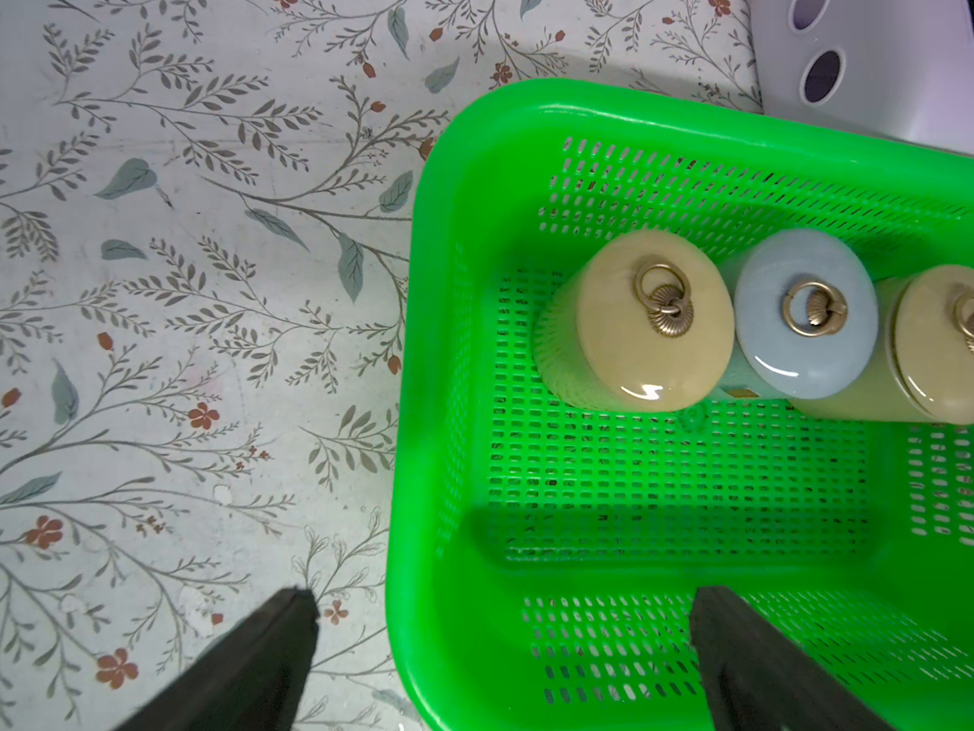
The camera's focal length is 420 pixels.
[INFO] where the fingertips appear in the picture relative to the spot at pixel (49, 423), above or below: below
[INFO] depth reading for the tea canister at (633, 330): 18 cm
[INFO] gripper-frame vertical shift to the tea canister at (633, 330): 2 cm up
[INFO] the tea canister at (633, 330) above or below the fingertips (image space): above
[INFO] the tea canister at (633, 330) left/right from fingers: 5 cm right
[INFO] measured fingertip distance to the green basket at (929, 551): 34 cm
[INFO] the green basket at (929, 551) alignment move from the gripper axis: 28 cm right, 14 cm down
